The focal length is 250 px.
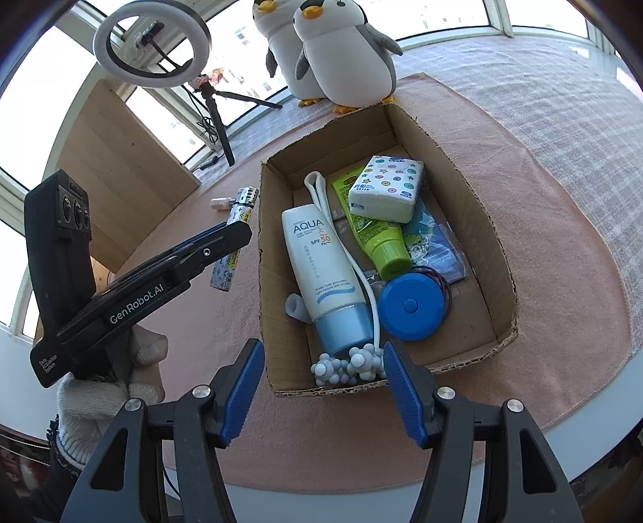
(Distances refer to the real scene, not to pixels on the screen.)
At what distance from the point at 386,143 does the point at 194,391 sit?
0.304 meters

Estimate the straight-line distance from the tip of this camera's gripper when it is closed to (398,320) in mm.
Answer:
70

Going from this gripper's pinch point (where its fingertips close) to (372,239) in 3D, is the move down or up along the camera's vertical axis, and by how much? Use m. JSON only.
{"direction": "up", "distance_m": 0.068}

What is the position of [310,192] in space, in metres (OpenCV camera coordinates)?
(-0.015, -0.100, 0.276)

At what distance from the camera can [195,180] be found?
507mm

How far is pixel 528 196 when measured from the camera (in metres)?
0.171

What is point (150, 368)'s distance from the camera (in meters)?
0.132

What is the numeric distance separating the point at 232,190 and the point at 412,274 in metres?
0.369

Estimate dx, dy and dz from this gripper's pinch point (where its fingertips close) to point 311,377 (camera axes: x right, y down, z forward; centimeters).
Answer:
(-1.1, 4.9, 7.4)

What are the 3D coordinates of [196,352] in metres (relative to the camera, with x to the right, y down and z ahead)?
(-0.175, 0.101, 0.302)

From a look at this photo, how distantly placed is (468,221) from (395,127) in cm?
15.7

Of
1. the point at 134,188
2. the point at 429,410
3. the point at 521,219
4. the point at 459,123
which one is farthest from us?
the point at 134,188

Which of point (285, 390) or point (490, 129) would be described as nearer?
point (285, 390)

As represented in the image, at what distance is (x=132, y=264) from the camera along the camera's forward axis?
23.51 inches

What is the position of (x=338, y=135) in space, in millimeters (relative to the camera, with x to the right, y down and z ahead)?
(18, -167, 254)

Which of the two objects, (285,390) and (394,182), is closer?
(285,390)

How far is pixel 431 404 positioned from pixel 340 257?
151 mm

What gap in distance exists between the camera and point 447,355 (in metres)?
0.164

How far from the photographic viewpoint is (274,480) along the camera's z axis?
18.6 cm

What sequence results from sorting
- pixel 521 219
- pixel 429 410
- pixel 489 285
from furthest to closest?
1. pixel 521 219
2. pixel 489 285
3. pixel 429 410

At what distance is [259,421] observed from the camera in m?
0.220

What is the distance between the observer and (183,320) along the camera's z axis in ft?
1.125

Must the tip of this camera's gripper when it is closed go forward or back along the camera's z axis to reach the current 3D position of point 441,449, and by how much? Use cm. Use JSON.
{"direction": "back", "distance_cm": 8.1}

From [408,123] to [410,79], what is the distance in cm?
25.0

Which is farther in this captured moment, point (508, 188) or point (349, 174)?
point (349, 174)

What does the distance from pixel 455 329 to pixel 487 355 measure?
6.7cm

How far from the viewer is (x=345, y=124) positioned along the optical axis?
242 mm
